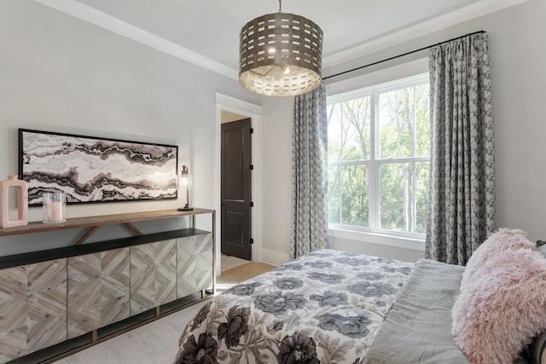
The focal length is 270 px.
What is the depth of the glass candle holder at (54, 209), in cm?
215.4
